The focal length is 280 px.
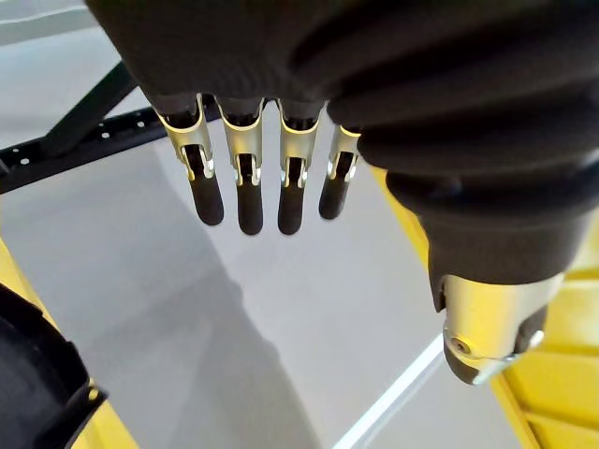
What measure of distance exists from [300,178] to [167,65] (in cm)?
8.4

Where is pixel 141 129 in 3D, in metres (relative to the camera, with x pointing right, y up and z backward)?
(-0.269, 0.171, -0.460)

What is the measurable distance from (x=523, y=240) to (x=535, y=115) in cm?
4.9

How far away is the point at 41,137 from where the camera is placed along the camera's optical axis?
37.4 centimetres

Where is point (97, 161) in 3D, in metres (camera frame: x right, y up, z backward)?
(-0.321, 0.112, -0.434)

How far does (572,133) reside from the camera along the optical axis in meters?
0.045

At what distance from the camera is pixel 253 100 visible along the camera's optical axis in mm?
96

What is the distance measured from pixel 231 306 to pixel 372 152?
0.508m

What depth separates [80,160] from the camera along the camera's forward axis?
0.409m

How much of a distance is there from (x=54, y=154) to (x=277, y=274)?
1.301 ft

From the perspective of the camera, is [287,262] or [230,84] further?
[287,262]

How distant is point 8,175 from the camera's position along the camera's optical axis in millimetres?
356

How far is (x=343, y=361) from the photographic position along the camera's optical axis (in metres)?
0.601

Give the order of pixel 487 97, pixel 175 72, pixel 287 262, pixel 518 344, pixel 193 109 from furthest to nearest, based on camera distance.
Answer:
pixel 287 262, pixel 518 344, pixel 193 109, pixel 175 72, pixel 487 97

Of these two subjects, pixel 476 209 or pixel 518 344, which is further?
pixel 518 344

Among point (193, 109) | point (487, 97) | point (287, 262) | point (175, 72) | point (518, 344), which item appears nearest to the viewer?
point (487, 97)

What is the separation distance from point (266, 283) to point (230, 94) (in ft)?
1.674

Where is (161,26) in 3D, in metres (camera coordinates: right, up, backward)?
(-0.033, 0.047, -0.063)

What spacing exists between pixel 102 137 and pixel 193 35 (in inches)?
18.59

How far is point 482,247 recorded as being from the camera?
100mm

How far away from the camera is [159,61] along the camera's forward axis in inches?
2.83

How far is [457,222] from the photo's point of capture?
8.3cm

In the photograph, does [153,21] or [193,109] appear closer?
[153,21]
